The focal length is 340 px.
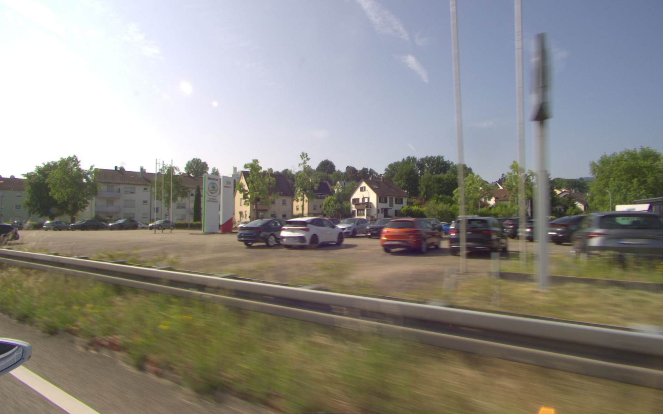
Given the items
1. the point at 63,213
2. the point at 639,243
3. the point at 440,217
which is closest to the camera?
the point at 639,243

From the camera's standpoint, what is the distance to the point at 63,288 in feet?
16.8

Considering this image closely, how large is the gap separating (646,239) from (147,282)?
33.3ft

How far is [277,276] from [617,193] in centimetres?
6318

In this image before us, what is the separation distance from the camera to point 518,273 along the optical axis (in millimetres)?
7785

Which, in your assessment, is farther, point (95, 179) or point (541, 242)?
point (95, 179)

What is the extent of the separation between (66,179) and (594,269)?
223 feet

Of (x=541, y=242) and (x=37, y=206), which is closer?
(x=541, y=242)

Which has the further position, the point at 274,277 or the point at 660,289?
the point at 274,277

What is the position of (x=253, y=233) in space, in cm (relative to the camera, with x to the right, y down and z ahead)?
(-403, 100, 1748)

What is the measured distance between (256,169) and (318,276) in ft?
156

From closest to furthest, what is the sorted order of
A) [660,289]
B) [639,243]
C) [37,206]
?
[660,289]
[639,243]
[37,206]

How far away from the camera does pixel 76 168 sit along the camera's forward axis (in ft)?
191

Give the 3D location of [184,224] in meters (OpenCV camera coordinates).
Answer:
(-28.64, 2.00, 65.76)

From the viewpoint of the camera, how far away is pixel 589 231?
893 centimetres

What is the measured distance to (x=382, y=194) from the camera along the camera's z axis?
76166 millimetres

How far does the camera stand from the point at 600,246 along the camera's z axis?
8.17 meters

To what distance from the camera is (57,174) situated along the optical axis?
53906 millimetres

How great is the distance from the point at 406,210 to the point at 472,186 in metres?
20.0

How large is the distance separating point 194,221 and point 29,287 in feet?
211

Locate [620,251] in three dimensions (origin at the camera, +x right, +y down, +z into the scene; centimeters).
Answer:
(675, 86, 792)

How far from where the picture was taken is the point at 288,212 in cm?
7399

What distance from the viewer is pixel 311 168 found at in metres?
57.4
